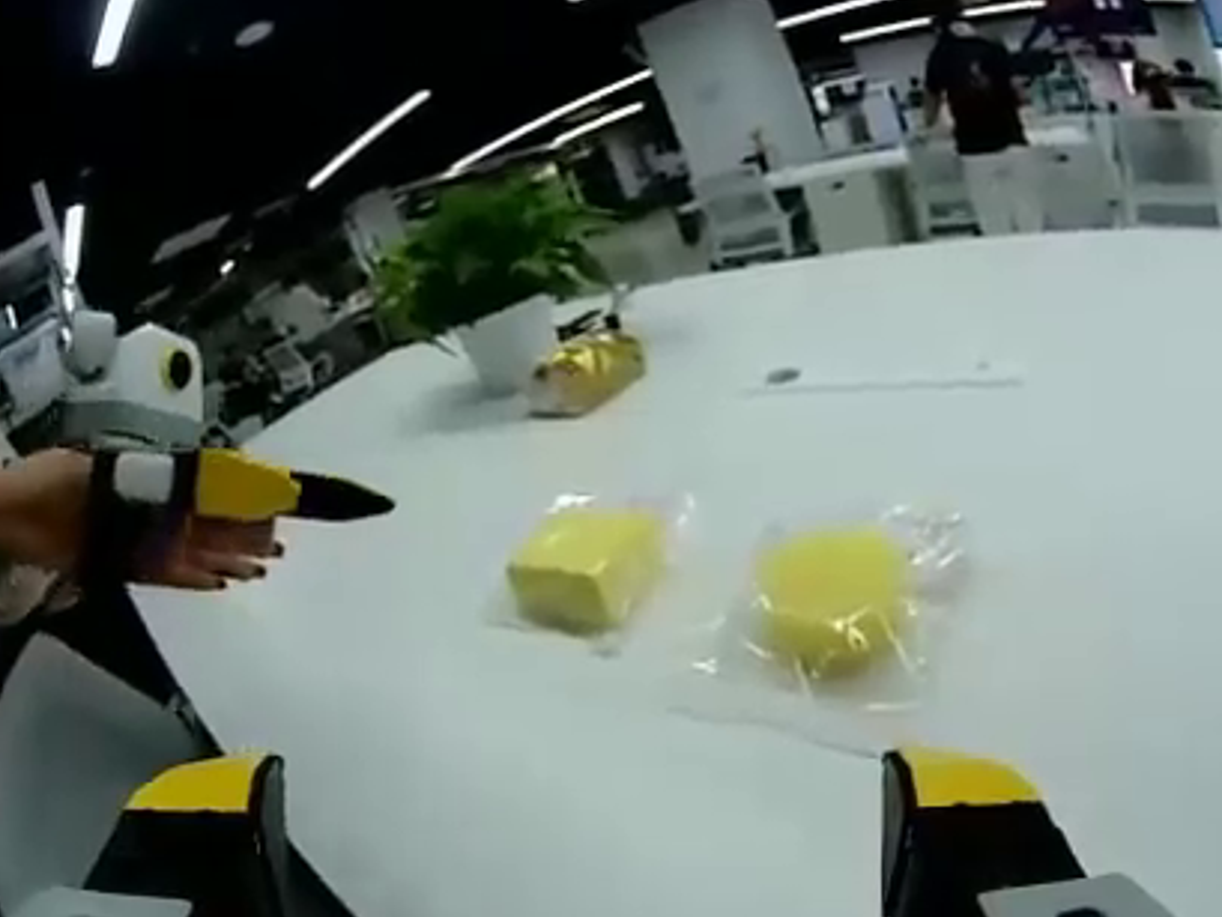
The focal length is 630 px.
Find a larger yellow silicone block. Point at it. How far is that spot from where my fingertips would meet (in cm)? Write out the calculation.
Where the fingertips would meet: at (631, 744), depth ≈ 12.8 cm
Larger yellow silicone block: at (587, 569), depth ≈ 37.9 cm
Ahead = object depth - fingertip depth = 37.9 - 12.8 = 25.1 cm
Right of the fingertips ≈ -0.6 cm
Down from the fingertips ≈ -0.6 cm
Straight-line distance = √(ahead² + right² + down²) = √(25.1² + (-0.6)² + (-0.6)²) = 25.1 cm
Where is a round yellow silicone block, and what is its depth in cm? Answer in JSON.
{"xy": [832, 586], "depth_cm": 28.9}
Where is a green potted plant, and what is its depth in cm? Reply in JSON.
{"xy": [479, 273], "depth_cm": 82.7}
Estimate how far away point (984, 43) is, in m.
1.743
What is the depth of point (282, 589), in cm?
63.4
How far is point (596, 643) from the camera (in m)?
0.380
